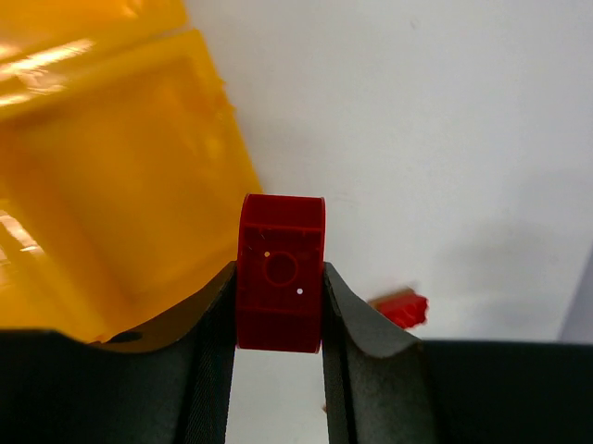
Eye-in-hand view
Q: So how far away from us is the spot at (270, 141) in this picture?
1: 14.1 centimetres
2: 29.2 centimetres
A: 2
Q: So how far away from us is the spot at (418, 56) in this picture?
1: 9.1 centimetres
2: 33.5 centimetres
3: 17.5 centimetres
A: 2
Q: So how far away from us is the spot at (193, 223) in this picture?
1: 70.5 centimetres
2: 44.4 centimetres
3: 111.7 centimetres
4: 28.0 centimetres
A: 4
